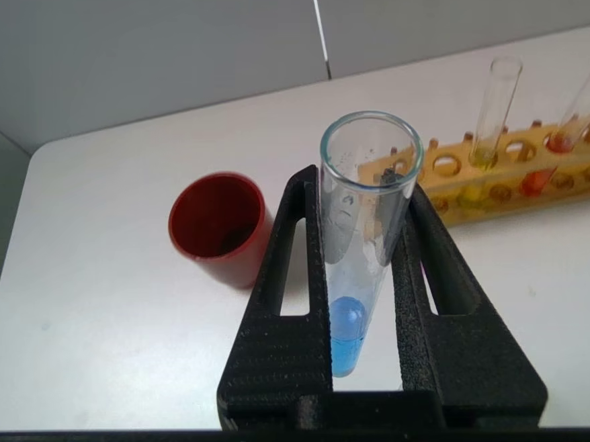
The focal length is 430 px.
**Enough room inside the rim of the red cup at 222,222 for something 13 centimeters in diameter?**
no

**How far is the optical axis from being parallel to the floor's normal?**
29°

